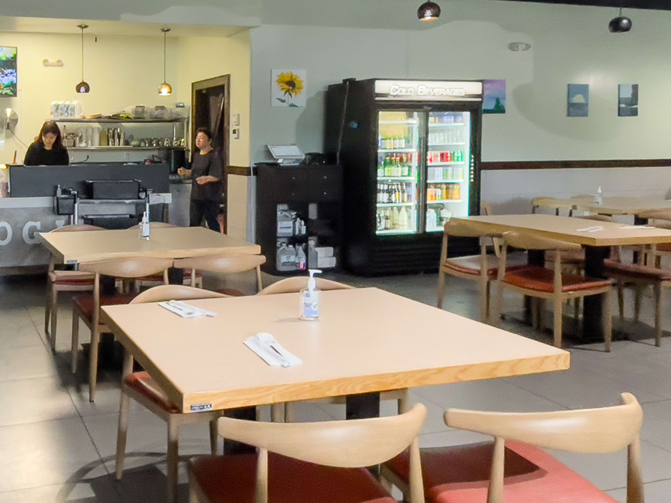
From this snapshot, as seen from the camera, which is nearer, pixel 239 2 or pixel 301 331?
pixel 301 331

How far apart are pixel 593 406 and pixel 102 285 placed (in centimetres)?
308

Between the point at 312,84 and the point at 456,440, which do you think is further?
the point at 312,84

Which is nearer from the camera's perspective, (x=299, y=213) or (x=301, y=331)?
(x=301, y=331)

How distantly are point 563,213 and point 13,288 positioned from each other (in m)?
6.10

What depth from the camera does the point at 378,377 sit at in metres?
2.41

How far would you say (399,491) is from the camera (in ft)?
10.9

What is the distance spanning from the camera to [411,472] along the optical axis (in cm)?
222

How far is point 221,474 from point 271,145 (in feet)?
23.2

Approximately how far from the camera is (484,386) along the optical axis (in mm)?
5051

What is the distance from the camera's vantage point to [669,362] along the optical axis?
565 centimetres

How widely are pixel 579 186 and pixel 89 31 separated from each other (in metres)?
5.91

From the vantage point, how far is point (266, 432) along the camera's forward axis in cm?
198

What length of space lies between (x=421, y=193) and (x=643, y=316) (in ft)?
9.78

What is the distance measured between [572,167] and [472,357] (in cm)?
879

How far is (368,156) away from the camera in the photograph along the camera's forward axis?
29.8 feet

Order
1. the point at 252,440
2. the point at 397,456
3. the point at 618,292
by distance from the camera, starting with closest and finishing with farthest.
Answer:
the point at 252,440 < the point at 397,456 < the point at 618,292

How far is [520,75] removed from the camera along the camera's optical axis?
416 inches

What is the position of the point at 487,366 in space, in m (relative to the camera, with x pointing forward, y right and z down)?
(2.55, 0.42, 0.32)

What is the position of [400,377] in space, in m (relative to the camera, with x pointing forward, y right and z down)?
(2.44, 0.17, 0.34)

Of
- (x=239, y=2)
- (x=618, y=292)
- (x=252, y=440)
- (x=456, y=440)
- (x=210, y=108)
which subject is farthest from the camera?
(x=210, y=108)

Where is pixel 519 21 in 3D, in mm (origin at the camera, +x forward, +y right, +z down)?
(10487, 2070, -2591)

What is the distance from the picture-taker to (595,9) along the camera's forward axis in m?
10.9
